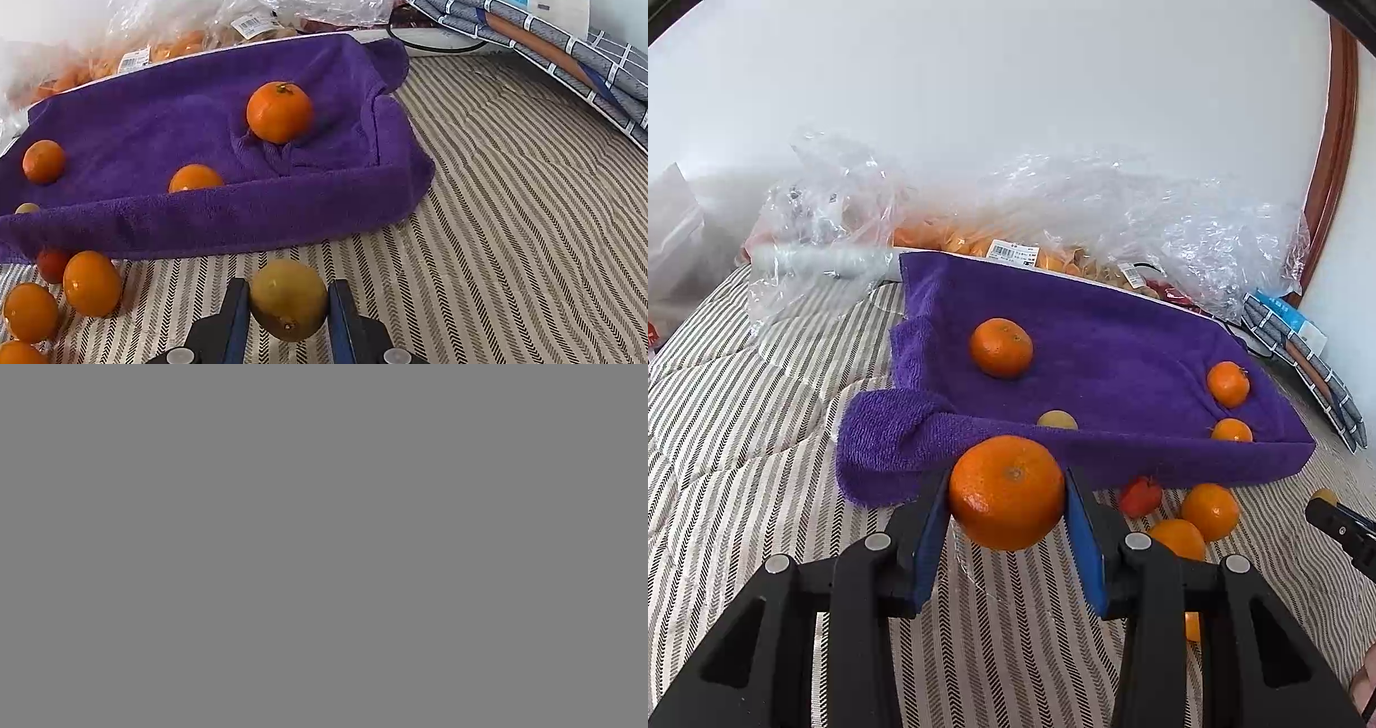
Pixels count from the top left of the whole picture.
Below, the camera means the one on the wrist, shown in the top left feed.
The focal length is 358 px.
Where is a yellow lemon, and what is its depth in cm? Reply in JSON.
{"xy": [289, 306], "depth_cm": 10.6}
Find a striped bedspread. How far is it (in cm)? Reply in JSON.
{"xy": [541, 268], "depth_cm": 14.0}
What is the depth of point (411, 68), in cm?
31.2
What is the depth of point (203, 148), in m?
0.25
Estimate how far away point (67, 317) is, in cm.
16.3
